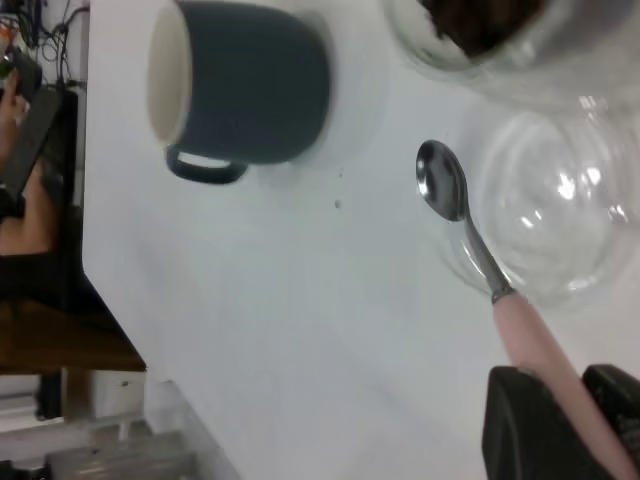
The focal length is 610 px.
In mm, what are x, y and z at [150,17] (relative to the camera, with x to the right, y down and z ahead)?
(-173, -241, 645)

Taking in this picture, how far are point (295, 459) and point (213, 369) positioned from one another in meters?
0.142

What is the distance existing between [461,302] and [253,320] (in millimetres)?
218

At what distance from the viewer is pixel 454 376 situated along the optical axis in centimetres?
29.1

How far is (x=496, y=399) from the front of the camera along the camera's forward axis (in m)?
0.119

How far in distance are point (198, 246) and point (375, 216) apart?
262mm

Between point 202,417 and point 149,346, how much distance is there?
158mm

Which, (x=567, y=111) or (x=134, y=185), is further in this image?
(x=134, y=185)

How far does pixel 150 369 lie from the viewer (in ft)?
2.251

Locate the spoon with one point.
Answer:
(473, 238)

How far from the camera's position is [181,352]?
0.600 m

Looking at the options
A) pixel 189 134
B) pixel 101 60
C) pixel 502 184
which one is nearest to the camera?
pixel 502 184

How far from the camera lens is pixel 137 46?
686mm

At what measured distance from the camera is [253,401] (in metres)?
0.472

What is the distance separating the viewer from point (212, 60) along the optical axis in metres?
0.320

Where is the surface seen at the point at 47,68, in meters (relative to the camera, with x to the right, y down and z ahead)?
(-0.702, -0.468, 1.613)

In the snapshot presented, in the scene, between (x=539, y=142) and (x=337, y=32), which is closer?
(x=539, y=142)

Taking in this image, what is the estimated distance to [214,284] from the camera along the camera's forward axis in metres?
0.528
